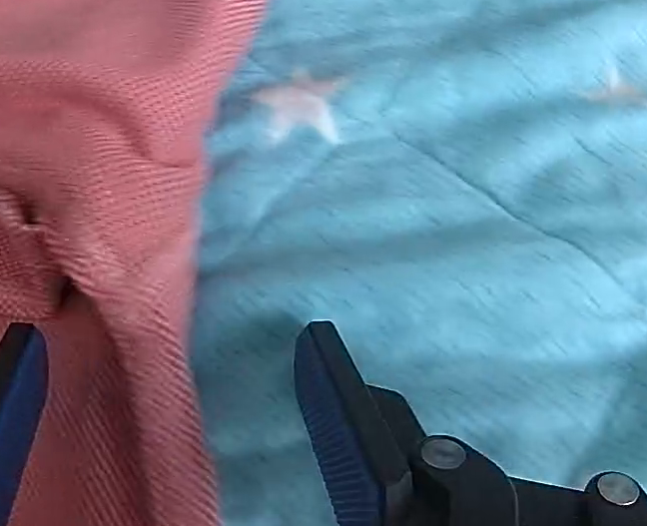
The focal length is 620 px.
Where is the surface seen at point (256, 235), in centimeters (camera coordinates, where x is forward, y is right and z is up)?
(13.7, -1.5, 0.6)

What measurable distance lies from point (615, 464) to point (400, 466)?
6.2cm

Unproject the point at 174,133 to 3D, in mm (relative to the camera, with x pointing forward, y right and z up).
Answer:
(140, -35, 31)

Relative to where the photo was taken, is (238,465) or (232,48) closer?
(238,465)

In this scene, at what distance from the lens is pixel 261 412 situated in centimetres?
11.8

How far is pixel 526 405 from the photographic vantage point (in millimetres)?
116

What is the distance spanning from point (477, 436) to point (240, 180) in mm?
79

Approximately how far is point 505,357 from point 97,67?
11.8cm

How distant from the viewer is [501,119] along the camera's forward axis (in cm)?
14.9

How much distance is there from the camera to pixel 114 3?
0.168 meters

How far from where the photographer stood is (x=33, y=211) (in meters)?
0.131

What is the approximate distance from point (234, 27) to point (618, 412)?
5.36 inches

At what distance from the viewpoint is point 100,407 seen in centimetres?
11.8

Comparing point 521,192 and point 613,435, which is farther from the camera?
point 521,192

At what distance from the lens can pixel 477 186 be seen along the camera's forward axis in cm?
14.0

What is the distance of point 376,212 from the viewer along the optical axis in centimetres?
13.8

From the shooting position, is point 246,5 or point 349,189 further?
point 246,5
